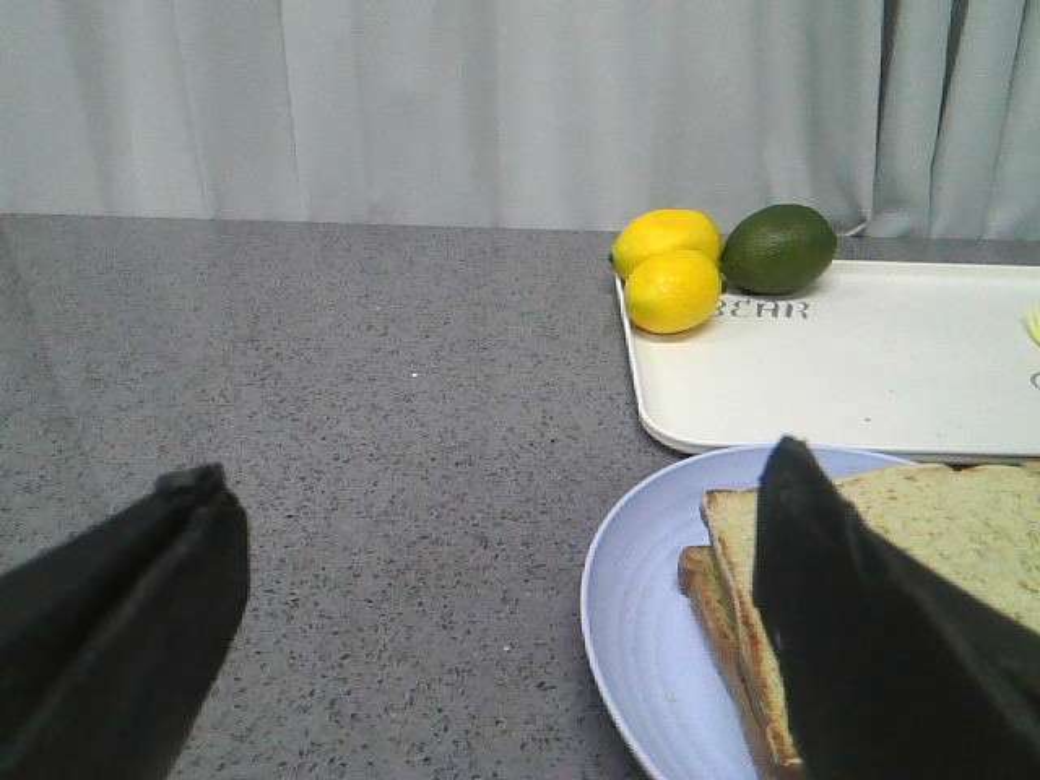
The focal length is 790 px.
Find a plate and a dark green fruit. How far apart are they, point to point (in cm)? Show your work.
Plate: pixel (650, 618), depth ≈ 33.1 cm
Dark green fruit: pixel (780, 247), depth ≈ 58.6 cm
Offset across the image ≈ 23.2 cm
Depth offset = 58.6 − 33.1 = 25.5 cm
Straight-line distance = √(offset across the image² + depth offset²) = √(23.2² + 25.5²) = 34.5 cm
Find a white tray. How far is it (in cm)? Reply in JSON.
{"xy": [878, 348], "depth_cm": 54.7}
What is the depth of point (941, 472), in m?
0.317
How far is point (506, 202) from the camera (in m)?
0.741
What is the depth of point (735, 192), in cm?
73.8
